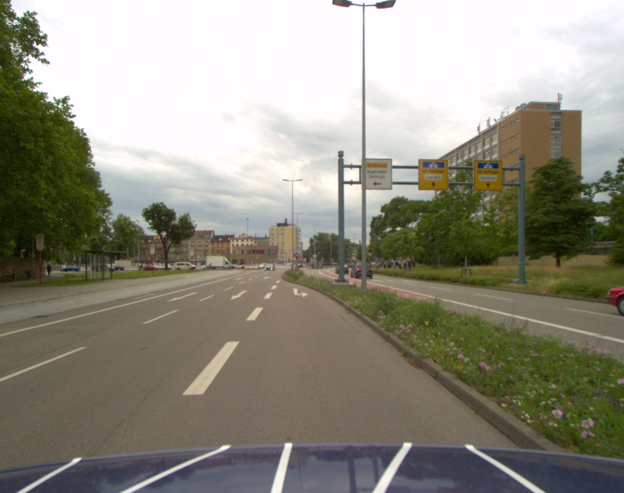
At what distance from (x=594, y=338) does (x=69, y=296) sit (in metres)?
21.7

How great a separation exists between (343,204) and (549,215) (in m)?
28.7

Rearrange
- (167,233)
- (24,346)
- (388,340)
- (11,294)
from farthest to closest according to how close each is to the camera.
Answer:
(167,233) > (11,294) > (24,346) > (388,340)

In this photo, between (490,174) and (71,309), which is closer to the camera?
(71,309)

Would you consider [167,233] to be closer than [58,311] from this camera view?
No

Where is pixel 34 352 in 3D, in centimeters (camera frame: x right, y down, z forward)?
(-595, 226, 700)

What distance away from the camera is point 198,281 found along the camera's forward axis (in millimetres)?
33355

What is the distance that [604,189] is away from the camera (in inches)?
1371

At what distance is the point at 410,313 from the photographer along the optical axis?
9.17 meters

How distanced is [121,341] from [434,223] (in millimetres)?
49221

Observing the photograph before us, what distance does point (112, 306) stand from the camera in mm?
15123

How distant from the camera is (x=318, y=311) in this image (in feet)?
39.7

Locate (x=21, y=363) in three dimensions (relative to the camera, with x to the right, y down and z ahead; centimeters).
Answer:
(-547, 218, 614)

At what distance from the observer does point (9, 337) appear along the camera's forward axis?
8621 mm

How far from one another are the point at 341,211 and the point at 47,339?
14.9 metres

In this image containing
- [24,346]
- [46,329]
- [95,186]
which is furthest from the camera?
[95,186]

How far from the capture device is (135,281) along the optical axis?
95.2 feet

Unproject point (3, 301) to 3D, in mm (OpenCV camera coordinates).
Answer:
(-13863, 2476, 14751)

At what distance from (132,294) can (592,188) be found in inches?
1608

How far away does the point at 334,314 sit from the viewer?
11355 millimetres

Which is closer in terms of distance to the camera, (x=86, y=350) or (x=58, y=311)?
(x=86, y=350)

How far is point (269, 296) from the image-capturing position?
57.3 feet

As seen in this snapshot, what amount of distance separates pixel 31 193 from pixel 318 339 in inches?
942
